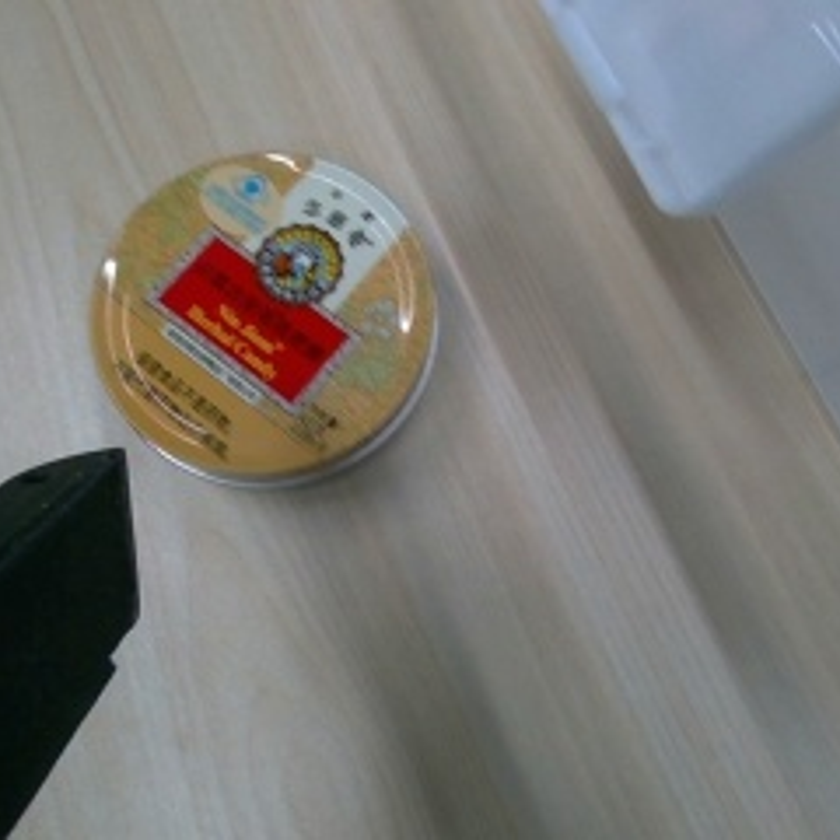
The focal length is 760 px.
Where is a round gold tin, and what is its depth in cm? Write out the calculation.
Pixel: (264, 309)
Edge pixels: (92, 320), (435, 320)
Span in the image = 435 − 92 = 343 px
Physical span ≈ 6.9 cm
Depth = focal length × physical span / span in the image = 760 × 6.9 / 343 = 15.3 cm
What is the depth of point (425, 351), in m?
0.15
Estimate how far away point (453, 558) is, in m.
0.16
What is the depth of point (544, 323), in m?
0.18
